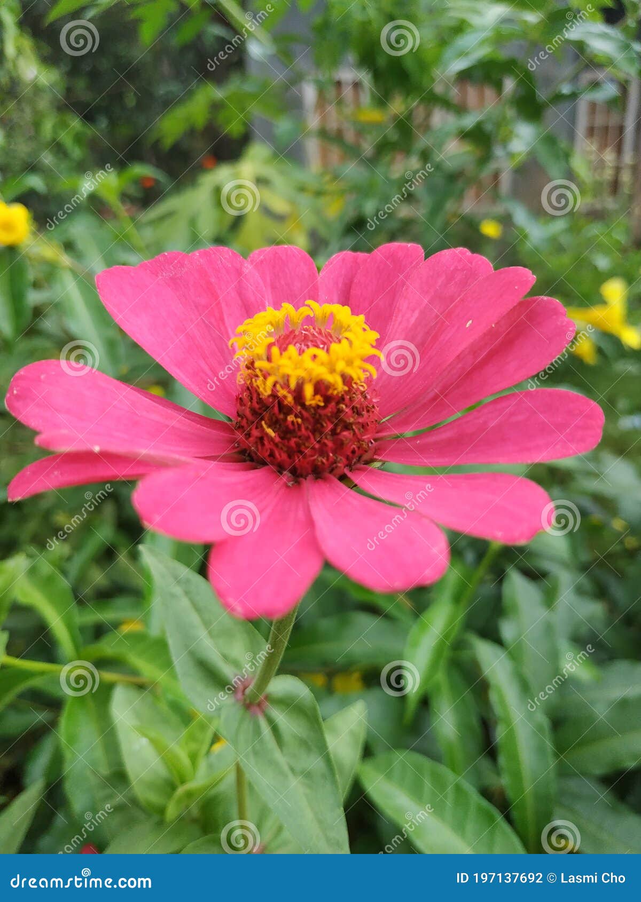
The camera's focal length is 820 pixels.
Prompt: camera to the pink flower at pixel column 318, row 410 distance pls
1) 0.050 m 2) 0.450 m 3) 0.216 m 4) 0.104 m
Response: 4) 0.104 m

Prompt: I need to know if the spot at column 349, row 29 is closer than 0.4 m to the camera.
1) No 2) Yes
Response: 2) Yes

